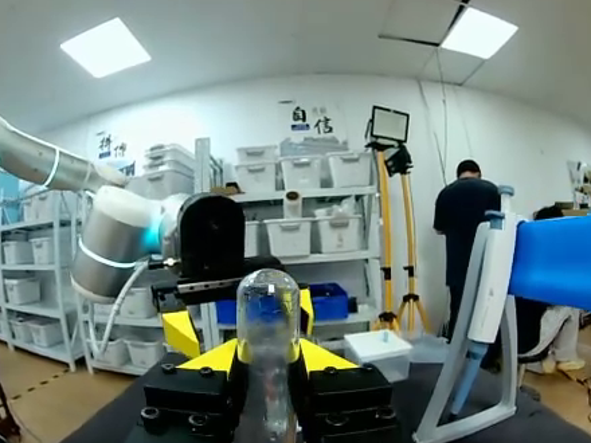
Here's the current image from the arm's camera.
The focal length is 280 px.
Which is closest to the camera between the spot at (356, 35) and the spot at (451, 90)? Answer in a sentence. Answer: The spot at (356, 35) and the spot at (451, 90) differ in depth, and the closer of them is the spot at (356, 35).
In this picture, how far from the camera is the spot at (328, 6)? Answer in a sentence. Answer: From the viewpoint of this photo, the spot at (328, 6) is 1.58 meters away.
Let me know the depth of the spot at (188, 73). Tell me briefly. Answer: The scene depth at the spot at (188, 73) is 2.21 meters.
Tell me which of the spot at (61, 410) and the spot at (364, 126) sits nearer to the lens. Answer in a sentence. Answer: Looking at the spot at (61, 410) and the spot at (364, 126), the camera sits closer to the spot at (61, 410).
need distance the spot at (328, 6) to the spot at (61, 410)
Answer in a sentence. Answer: The Euclidean distance from the spot at (328, 6) to the spot at (61, 410) measures 3.32 meters.
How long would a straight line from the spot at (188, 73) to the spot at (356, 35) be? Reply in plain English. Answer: Straight-line distance, the spot at (188, 73) to the spot at (356, 35): 1.50 meters.
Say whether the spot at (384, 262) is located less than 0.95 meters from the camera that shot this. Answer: No.
